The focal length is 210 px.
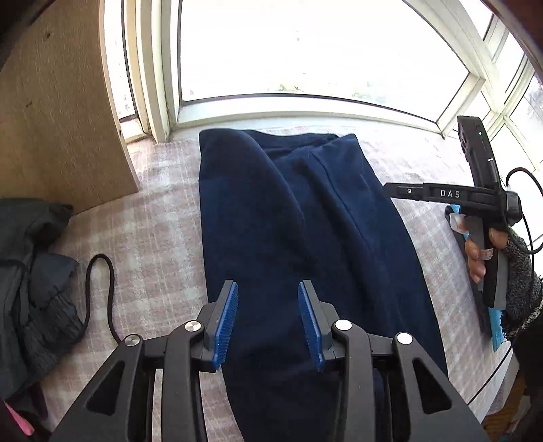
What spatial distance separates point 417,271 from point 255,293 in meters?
0.24

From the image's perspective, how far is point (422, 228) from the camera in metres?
0.29

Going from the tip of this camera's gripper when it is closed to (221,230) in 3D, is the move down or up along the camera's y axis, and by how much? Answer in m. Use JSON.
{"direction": "up", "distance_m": 0.035}

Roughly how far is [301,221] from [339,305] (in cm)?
10.2

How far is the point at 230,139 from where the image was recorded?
0.27 m

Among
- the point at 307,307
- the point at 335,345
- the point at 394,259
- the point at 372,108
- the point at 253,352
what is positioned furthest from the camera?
the point at 372,108

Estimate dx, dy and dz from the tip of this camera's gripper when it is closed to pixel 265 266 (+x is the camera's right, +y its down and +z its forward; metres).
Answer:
(-0.003, 0.003, 0.082)

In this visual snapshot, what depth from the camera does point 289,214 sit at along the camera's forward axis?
0.772 ft

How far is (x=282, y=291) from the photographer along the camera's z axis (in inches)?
8.00

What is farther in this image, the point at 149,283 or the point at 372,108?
the point at 372,108

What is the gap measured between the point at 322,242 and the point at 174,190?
0.20 metres

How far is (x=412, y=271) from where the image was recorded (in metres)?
0.24

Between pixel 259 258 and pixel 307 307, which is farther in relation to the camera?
pixel 259 258

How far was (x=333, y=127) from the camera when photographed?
1.315ft

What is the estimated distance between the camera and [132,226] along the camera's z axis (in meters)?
0.22

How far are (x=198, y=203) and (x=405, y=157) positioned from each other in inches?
18.91

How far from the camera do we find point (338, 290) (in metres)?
0.21

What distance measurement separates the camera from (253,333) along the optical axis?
0.18 meters

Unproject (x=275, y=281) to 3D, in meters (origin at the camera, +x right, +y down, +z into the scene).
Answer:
(0.006, 0.052, 0.207)

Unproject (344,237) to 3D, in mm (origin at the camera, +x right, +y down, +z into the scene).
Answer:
(92, 9, 240)

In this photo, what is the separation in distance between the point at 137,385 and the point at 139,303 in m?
0.17

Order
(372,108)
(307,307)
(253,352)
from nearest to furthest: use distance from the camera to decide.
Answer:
(307,307), (253,352), (372,108)

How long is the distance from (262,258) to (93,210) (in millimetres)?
241

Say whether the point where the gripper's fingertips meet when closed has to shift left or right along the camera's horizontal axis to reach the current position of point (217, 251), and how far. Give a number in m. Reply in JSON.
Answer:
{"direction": "left", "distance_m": 0.053}

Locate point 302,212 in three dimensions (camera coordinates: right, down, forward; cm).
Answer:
(3.9, -2.0, 24.2)

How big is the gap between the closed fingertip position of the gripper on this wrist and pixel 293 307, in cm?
8.2

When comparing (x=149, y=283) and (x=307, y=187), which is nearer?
(x=149, y=283)
